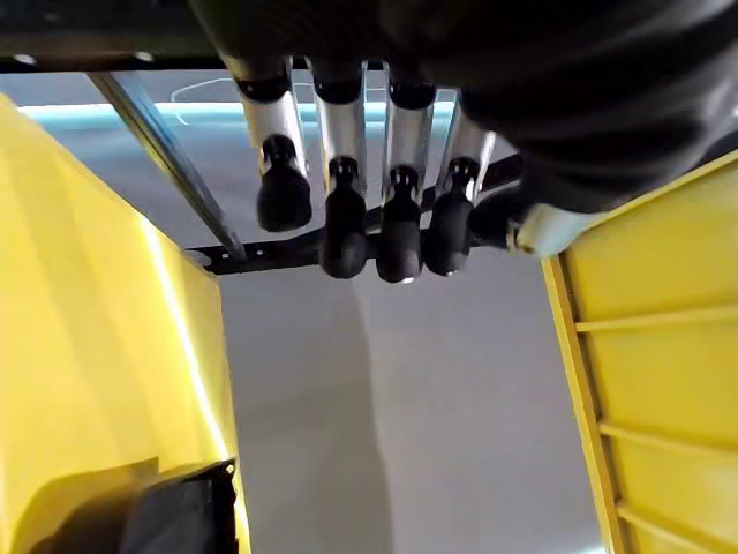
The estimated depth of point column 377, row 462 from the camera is 721 mm.
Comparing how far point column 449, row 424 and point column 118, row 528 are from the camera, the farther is point column 449, row 424.
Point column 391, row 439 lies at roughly 731 mm from the camera.
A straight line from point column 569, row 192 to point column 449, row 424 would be 750 mm long.
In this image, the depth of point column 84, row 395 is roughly 72 mm.
